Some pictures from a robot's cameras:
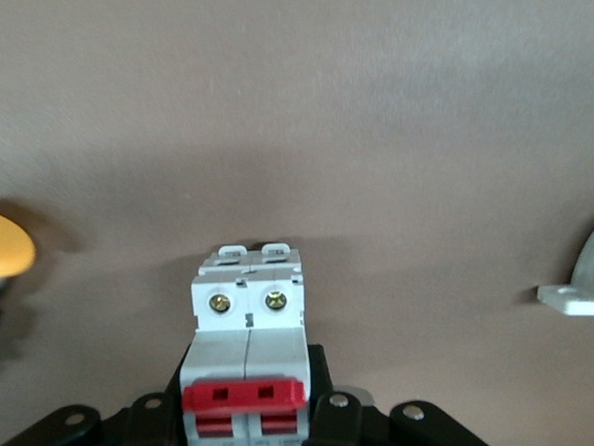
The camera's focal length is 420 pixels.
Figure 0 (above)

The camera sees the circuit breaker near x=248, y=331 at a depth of 135 mm.
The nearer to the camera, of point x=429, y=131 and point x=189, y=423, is point x=189, y=423.
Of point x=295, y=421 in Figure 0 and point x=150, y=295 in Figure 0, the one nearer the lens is point x=295, y=421 in Figure 0.
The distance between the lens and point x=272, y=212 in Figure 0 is 175 mm.
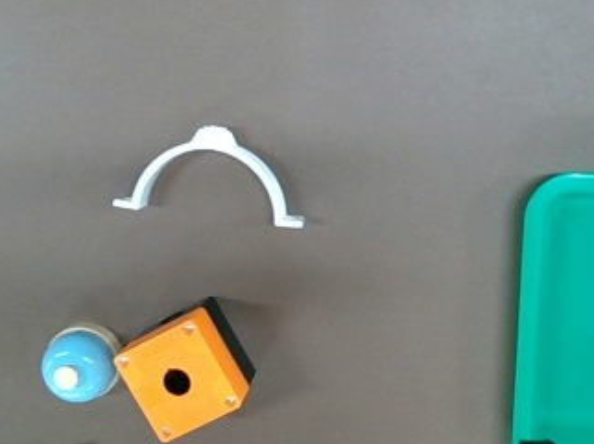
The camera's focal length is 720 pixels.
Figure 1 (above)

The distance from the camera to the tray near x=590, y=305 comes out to 557 mm.
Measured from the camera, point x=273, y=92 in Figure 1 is 563 mm away.
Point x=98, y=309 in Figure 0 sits 180 mm from the camera.
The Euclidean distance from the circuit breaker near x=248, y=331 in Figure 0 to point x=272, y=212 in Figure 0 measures 56 mm.
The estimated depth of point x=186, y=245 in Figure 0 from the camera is 176 mm.
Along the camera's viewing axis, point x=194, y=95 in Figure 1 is 573 mm out.
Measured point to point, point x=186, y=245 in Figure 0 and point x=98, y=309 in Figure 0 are 49 mm apart.
